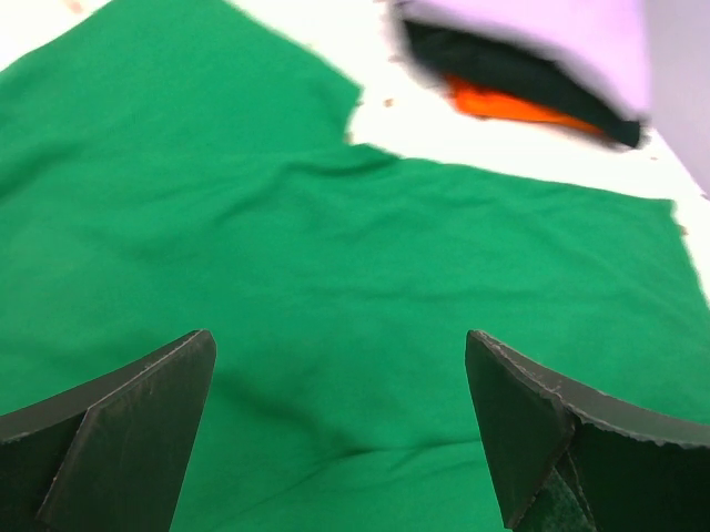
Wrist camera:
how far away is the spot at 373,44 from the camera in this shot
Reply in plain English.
The z-distance from the camera to the spot at 373,44 is 36.0 centimetres.
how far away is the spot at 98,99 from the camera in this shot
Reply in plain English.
The z-distance from the camera to the spot at 98,99 is 23.8 centimetres.
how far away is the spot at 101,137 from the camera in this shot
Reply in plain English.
The z-distance from the camera to the spot at 101,137 is 23.0 centimetres.
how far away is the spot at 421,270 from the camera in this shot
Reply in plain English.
The z-distance from the camera to the spot at 421,270 is 28.6 centimetres.
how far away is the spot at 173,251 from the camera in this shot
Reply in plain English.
The z-distance from the camera to the spot at 173,251 is 22.6 centimetres.
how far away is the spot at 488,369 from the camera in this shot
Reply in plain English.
The z-distance from the camera to the spot at 488,369 is 12.4 centimetres.
